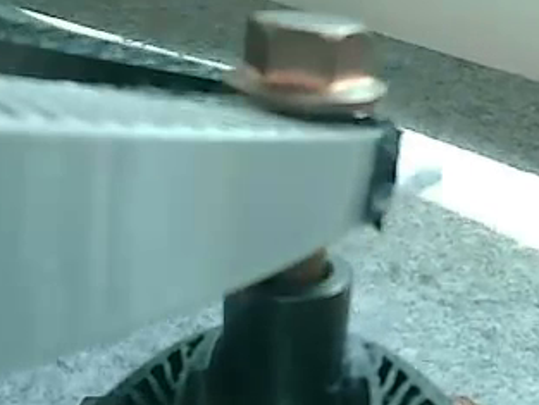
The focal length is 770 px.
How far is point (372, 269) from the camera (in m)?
0.333
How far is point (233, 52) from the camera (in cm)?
51.0
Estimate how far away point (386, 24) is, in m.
0.541
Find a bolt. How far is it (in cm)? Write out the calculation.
Position in the image: (307, 64)
Endpoints: (244, 56), (371, 72)
Apparent size = √((371 − 244)² + (72 − 56)²) = 128 px
Physical size ≈ 1.6 cm
Distance = focal length × physical size / apparent size = 770 × 1.6 / 128 = 9.6 cm
